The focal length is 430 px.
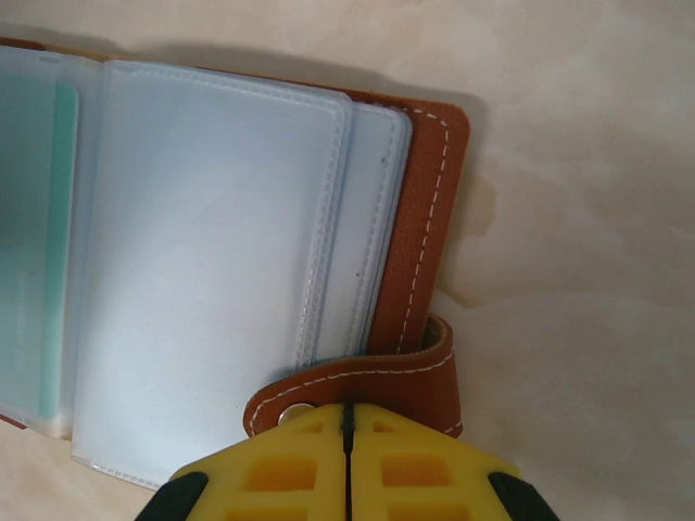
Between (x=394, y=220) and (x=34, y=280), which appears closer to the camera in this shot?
(x=394, y=220)

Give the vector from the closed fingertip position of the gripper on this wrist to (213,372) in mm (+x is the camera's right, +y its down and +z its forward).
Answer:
(-30, -12, 0)

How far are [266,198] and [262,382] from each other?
0.039 m

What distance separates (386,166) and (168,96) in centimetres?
4.6

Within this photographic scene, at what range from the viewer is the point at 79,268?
0.099m

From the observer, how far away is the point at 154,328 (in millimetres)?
95

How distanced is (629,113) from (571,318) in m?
0.039

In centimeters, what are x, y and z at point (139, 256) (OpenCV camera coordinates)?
(-4.5, -0.2, 9.2)

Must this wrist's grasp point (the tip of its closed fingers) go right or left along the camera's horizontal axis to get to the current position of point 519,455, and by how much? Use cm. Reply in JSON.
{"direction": "right", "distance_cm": 3.6}

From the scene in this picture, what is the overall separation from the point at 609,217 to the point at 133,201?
95 mm

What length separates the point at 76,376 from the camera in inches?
4.17

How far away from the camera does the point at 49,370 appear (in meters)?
0.108

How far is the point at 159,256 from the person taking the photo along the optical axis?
0.091 meters

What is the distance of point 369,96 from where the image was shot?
0.083 m

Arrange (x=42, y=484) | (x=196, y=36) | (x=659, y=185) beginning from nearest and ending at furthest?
(x=659, y=185) → (x=196, y=36) → (x=42, y=484)

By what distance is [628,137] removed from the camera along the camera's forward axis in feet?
0.248

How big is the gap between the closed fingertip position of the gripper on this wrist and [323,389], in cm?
1.5

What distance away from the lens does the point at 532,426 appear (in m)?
0.088

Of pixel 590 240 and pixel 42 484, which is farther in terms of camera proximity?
pixel 42 484

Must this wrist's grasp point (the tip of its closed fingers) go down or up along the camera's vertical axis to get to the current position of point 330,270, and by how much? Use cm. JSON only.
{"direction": "up", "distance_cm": 3.4}

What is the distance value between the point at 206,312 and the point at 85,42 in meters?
0.074

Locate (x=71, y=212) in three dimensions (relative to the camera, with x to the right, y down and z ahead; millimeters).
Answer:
(-63, -12, 97)

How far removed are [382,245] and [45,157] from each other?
0.264 feet

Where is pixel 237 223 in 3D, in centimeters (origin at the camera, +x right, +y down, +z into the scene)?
(-2.2, -0.8, 8.6)

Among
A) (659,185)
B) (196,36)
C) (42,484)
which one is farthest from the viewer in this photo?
(42,484)

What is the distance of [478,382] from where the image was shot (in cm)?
8.9

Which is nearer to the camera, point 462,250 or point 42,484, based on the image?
point 462,250
